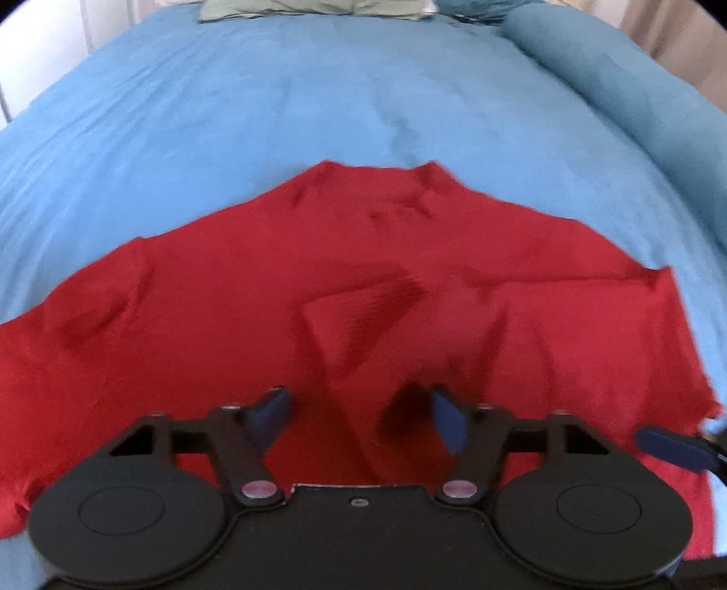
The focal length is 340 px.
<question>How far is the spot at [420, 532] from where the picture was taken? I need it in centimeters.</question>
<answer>Somewhere near 4.9 centimeters.</answer>
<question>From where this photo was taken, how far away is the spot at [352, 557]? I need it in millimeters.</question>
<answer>Looks like 44 millimeters.</answer>
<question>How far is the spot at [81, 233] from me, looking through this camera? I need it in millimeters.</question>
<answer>180 millimeters, roughly.</answer>
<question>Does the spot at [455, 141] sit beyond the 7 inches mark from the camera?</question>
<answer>yes</answer>
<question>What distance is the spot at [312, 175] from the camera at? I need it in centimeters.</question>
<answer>It's 22.0 centimeters away.</answer>
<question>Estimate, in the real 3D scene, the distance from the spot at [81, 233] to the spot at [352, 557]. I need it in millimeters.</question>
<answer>269 millimeters</answer>
